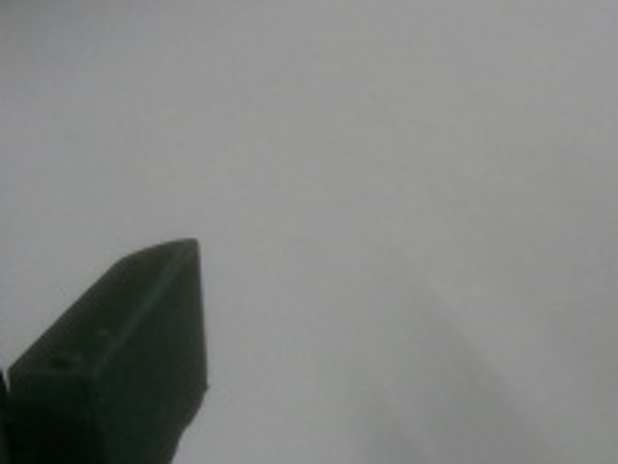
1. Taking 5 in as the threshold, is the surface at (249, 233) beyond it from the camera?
Yep.
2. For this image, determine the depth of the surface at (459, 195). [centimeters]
22.9 cm.
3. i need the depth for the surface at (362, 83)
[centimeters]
26.9 cm.
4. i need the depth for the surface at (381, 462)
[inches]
7.2 in.
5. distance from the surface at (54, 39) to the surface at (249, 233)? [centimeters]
15.1 cm.
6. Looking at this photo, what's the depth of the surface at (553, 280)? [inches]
8.1 in.
